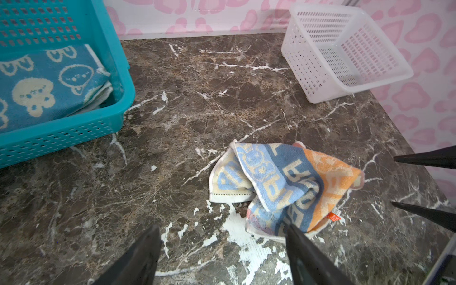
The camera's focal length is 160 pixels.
In this picture, the teal basket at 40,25 is left of the gripper or right? Left
How far are the gripper fingertips from the towel at 293,181? 0.245 m
Point the gripper at the teal basket: going by the camera picture, up or down? Up
From the tips of the fingers, how far forward along the approach axis is the teal basket? 0.273 m
